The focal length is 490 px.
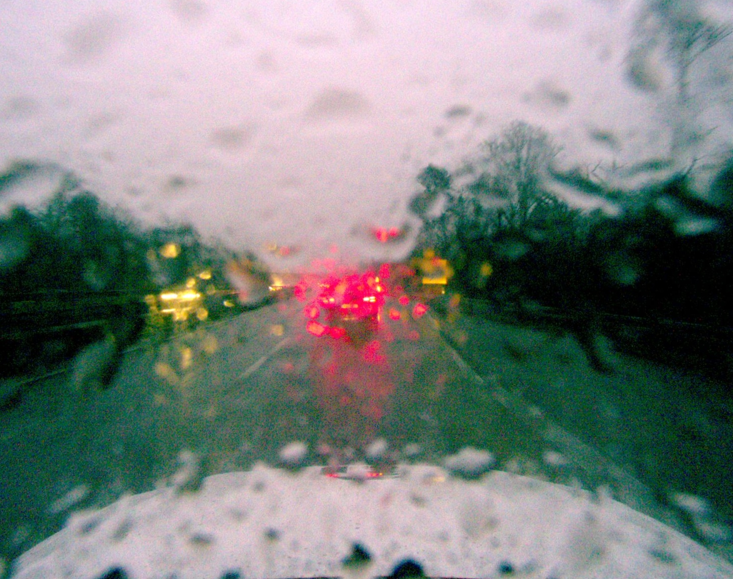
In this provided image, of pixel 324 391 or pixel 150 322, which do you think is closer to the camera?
pixel 324 391

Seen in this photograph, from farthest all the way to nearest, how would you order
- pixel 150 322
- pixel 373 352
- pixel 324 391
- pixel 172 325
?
pixel 172 325 > pixel 150 322 > pixel 373 352 > pixel 324 391

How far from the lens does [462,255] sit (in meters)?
44.9

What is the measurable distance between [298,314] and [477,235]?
33.2m

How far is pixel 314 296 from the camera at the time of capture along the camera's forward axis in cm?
1427

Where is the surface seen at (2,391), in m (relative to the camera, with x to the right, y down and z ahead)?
(-5.46, 1.50, 7.21)

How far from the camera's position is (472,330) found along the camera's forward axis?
44.7 m

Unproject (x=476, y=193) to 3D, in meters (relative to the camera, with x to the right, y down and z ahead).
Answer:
(9.99, -8.57, 43.99)

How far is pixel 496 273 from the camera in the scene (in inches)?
1751

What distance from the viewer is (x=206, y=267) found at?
2597 centimetres

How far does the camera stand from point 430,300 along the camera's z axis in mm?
45374

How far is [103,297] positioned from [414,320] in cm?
3324

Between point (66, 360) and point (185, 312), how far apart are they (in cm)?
1234

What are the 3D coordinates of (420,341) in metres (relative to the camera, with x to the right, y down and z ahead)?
(5.10, 4.74, 45.30)

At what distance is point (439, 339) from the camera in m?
45.2

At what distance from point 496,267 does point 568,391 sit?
38.5 metres

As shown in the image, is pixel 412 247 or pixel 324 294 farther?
pixel 412 247

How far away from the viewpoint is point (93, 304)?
14.3 metres

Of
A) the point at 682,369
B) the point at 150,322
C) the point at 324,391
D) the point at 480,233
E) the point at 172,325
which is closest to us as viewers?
the point at 324,391

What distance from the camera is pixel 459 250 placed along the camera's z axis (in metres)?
45.0

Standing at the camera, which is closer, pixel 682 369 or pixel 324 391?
pixel 324 391

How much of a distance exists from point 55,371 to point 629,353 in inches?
445

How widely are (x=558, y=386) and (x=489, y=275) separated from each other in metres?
38.5
